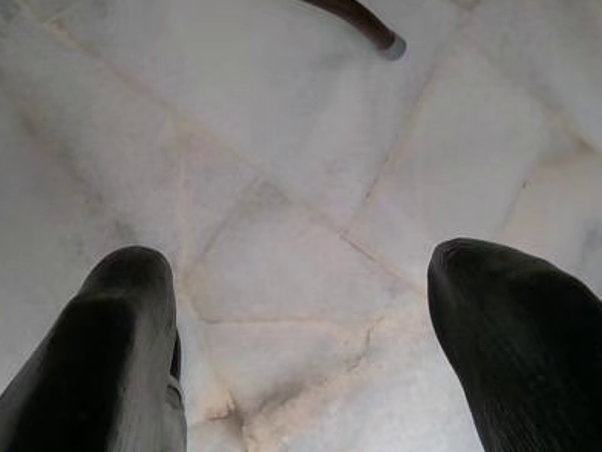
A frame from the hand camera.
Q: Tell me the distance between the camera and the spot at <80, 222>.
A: It's roughly 608 mm from the lens.
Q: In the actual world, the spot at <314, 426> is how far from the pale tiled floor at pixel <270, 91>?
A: Estimated: 354 mm.
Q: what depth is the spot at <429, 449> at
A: 666 mm, roughly.
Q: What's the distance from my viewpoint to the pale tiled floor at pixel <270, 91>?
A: Maybe 658 mm.
